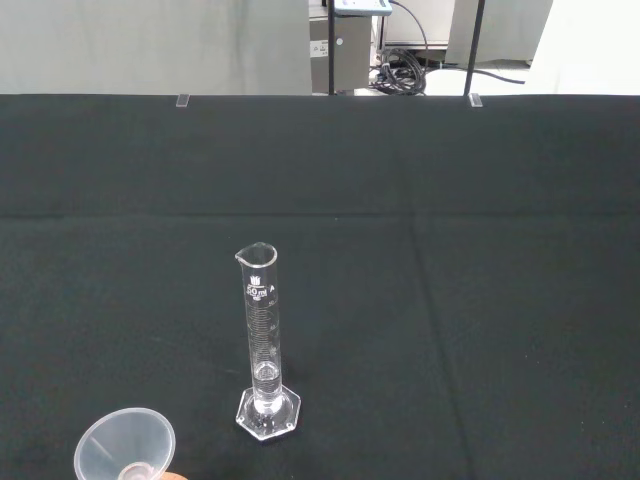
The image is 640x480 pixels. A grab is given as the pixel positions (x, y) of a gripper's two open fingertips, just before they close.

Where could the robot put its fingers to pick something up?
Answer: [[223, 285], [292, 281]]

